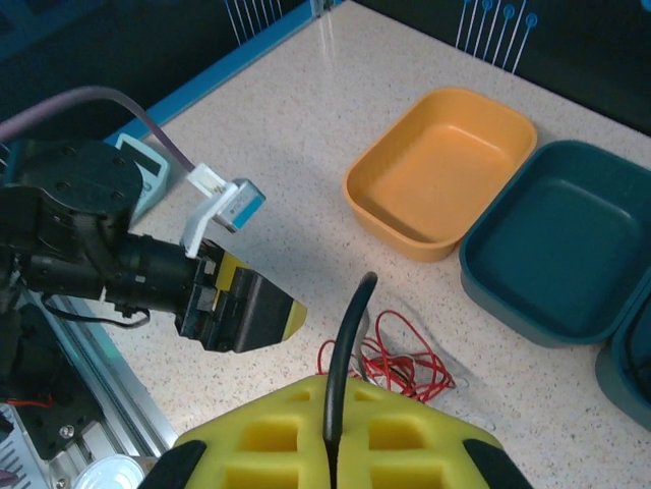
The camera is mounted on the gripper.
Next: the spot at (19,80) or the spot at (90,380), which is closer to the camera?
spot at (90,380)
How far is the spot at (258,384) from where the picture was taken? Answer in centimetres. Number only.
44.5
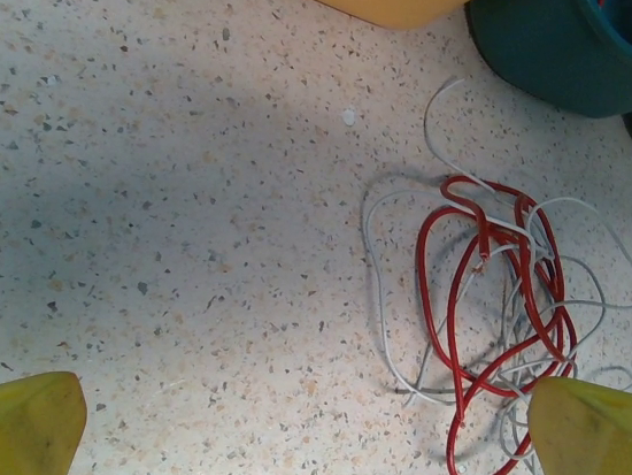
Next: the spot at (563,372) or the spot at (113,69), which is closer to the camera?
spot at (113,69)
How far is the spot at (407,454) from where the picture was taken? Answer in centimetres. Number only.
20.0
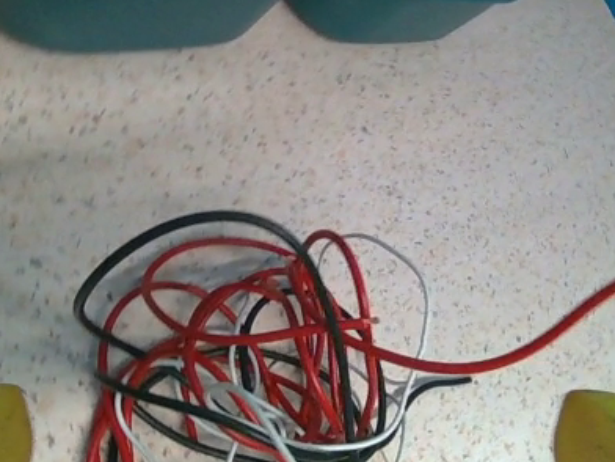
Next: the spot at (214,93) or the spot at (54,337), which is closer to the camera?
spot at (54,337)
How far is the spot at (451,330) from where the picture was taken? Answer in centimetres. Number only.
32.1
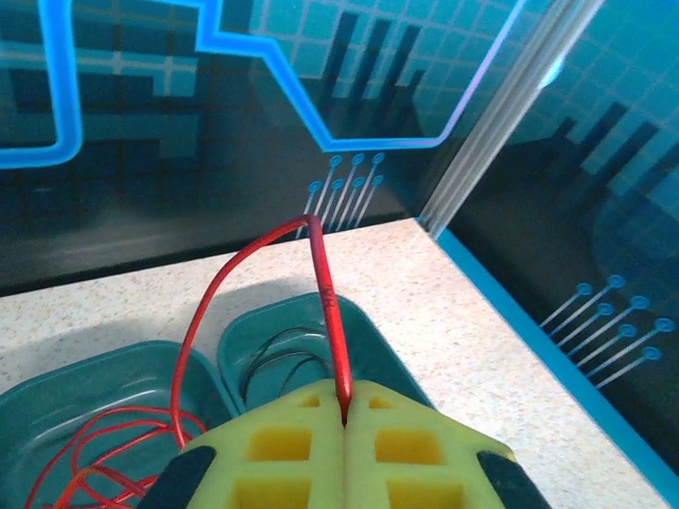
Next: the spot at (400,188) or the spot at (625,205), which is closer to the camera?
spot at (625,205)
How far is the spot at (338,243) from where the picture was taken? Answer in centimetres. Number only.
60.8
